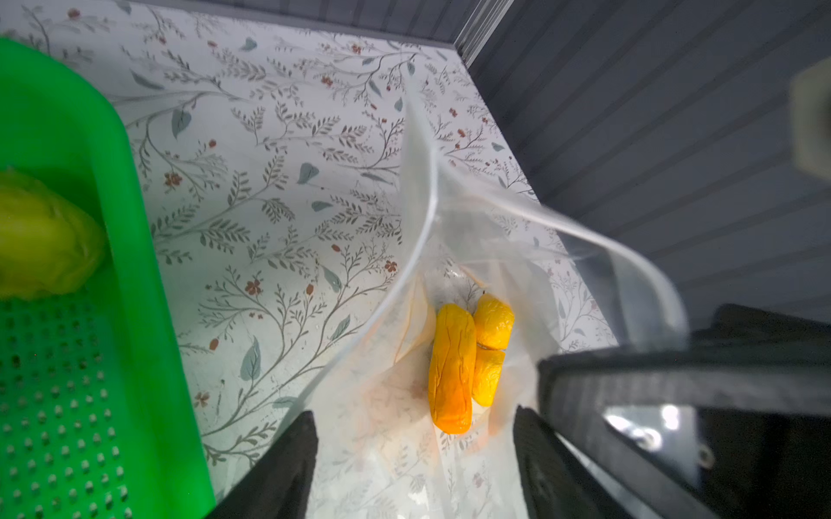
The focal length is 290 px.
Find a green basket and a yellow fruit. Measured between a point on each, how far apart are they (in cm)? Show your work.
Green basket: at (102, 449), depth ~ 18.3 cm
Yellow fruit: at (494, 316), depth ~ 32.0 cm
Difference across the image ~ 28.9 cm
Depth difference = 32.0 - 18.3 = 13.7 cm
Total distance = sqrt(difference across the image**2 + depth difference**2) = sqrt(28.9**2 + 13.7**2) = 32.0 cm
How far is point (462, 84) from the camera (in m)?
0.539
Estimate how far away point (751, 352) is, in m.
0.067
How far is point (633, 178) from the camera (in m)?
0.468
